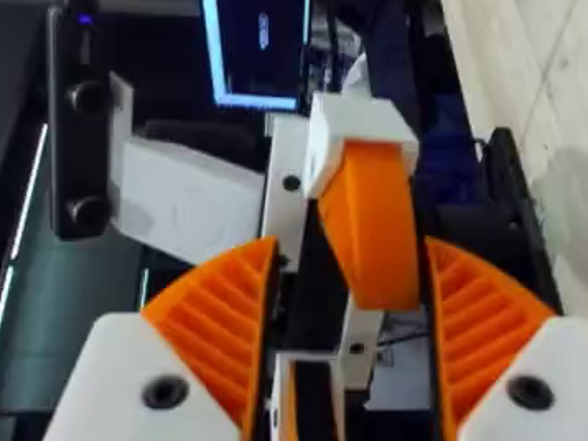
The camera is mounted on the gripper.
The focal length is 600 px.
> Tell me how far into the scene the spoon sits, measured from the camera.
No spoon in view, so I can't say.
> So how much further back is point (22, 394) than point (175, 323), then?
3.12 m.
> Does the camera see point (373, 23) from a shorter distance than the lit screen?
Yes.
